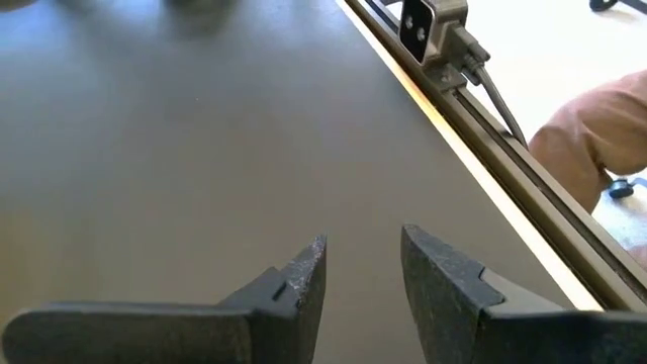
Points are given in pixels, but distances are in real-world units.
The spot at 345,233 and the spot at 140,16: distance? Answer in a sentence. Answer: The vector from the spot at 345,233 to the spot at 140,16 has a length of 38.0 cm.
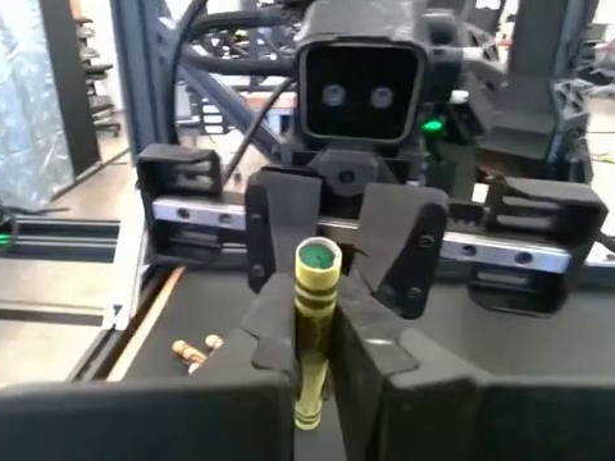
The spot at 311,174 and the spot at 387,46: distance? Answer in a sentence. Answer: The vector from the spot at 311,174 to the spot at 387,46 has a length of 5.3 cm.
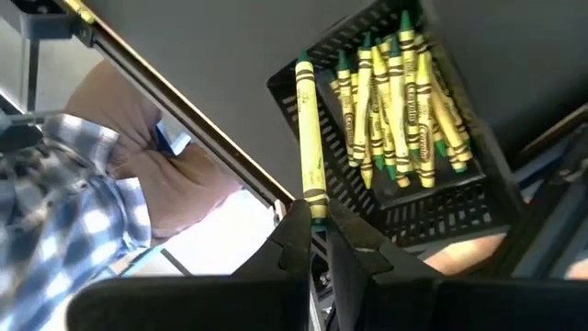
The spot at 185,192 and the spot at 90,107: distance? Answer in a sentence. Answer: The vector from the spot at 185,192 to the spot at 90,107 has a length of 33.0 cm.
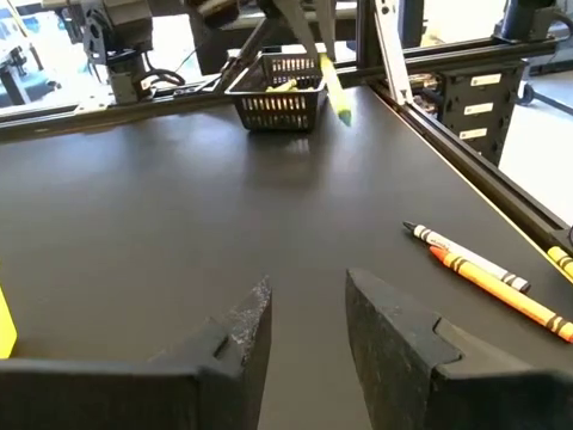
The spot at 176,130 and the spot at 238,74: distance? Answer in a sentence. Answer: The vector from the spot at 176,130 to the spot at 238,74 has a length of 12.8 cm.
